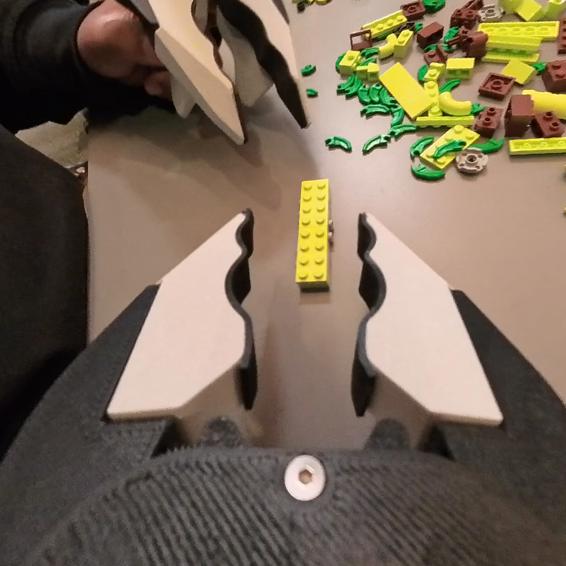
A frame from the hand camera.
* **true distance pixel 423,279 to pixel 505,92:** 0.171 meters
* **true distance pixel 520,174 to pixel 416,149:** 0.057 meters
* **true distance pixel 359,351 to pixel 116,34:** 0.260 meters
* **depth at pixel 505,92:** 0.180 meters
